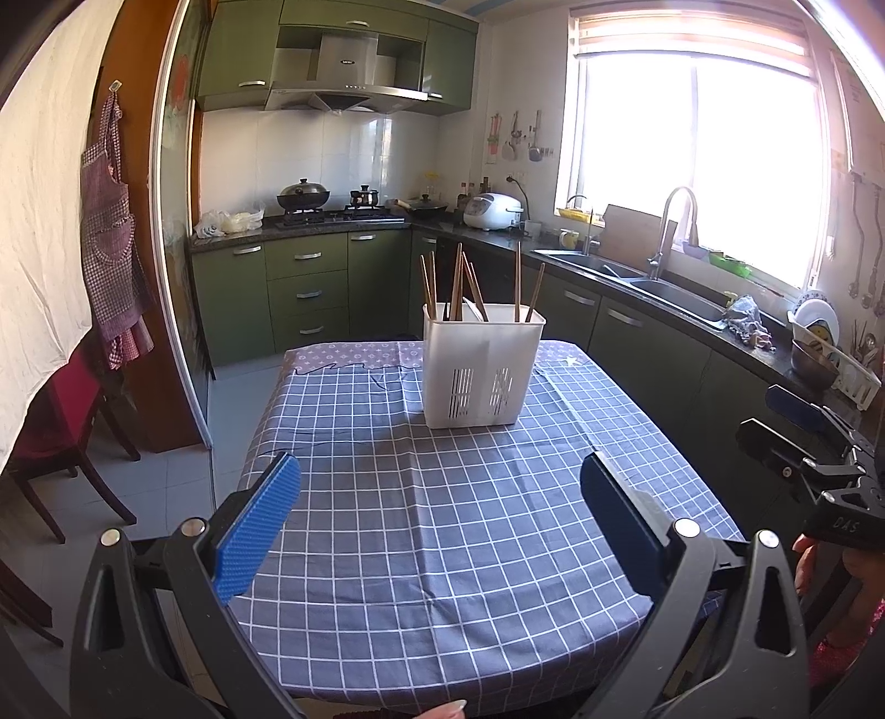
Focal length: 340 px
<question>In the real world, how wide is the white utensil holder at pixel [477, 365] in metres? Just the number.</question>
<answer>0.137</answer>
<question>Give me the direct distance from the blue checked cloth at pixel [431, 567] to the white utensil holder at pixel [477, 365]. [metres] Just the number.</question>
<answer>0.235</answer>
<question>Which is closest to the camera between the white utensil holder at pixel [477, 365] and the blue checked cloth?</question>
<answer>blue checked cloth</answer>
